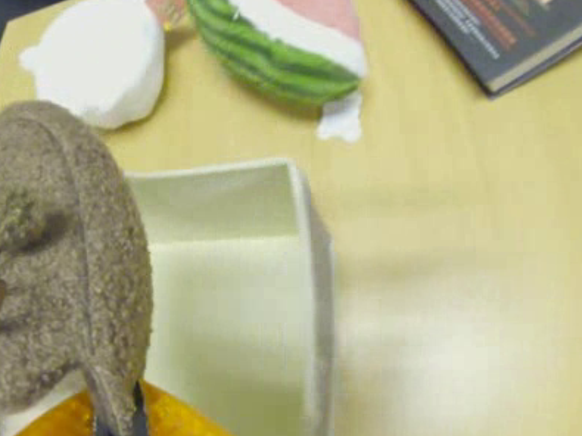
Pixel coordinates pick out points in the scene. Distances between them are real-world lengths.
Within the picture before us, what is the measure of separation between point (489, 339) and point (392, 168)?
0.607ft

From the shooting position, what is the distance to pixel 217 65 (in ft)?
1.59

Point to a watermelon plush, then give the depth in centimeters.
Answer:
(277,0), 34.5 centimeters

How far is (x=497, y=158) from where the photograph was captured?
0.39 meters

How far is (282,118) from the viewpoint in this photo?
445mm

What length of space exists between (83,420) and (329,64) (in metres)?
0.33

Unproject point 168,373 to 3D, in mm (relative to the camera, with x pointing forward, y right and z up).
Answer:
(362, -91, -148)

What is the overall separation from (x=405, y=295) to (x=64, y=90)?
0.37 metres

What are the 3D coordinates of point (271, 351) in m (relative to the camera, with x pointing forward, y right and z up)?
(0.357, -0.009, -0.118)

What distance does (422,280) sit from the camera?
369 millimetres

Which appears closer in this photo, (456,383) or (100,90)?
(456,383)

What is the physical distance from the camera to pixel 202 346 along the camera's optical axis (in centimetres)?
36.7

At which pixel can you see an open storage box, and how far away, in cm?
[240,304], 37.6 cm

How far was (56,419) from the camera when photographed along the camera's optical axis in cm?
10.7

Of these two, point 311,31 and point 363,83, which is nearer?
point 311,31

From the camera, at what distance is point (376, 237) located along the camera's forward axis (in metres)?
0.39

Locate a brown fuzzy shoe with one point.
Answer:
[49,259]

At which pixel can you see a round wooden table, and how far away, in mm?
(506, 332), 340 mm

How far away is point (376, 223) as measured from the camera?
39.3 cm

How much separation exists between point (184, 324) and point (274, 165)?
202 mm

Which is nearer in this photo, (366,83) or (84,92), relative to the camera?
(84,92)
